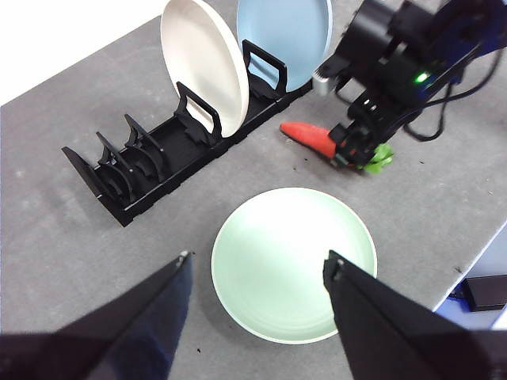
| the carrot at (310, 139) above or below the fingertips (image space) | above |
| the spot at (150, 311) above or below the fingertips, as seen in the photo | below |
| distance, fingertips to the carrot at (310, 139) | 0.437 metres |
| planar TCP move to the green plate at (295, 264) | right by 0.046 metres / down by 0.177 metres |
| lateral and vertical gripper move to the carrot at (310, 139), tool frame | right by 0.078 metres / down by 0.048 metres |
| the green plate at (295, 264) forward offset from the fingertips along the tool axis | 0.282 metres |
